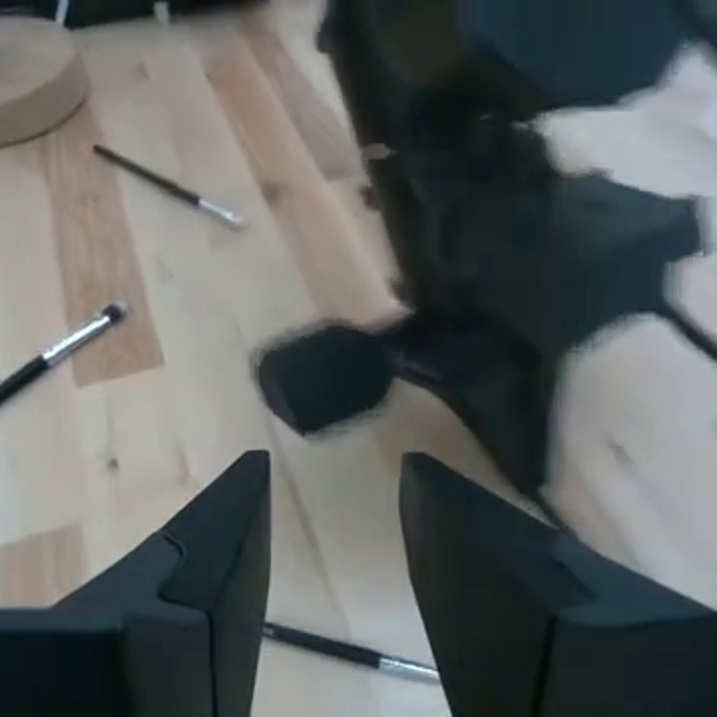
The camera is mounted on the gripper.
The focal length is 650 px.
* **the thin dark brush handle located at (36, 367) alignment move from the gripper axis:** Left 0.135 m, down 0.066 m.
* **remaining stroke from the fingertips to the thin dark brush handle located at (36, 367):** 0.218 m.
